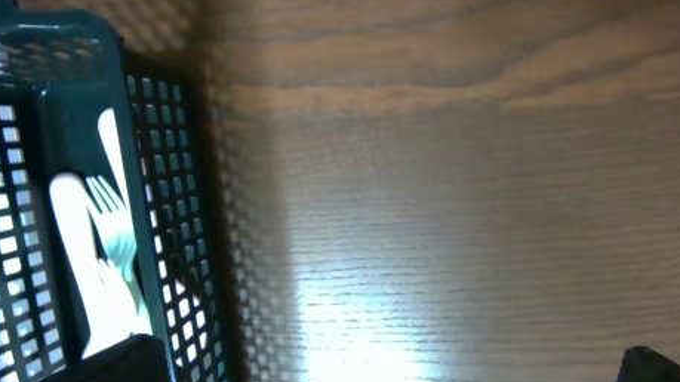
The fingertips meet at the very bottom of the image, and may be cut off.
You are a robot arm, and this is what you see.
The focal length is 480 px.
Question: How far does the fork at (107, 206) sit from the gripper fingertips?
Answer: 25.7 cm

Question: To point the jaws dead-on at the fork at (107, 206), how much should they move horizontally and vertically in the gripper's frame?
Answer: left 17.0 cm; down 5.0 cm

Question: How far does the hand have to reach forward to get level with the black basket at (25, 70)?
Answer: 18.4 cm

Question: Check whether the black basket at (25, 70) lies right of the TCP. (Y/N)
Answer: N

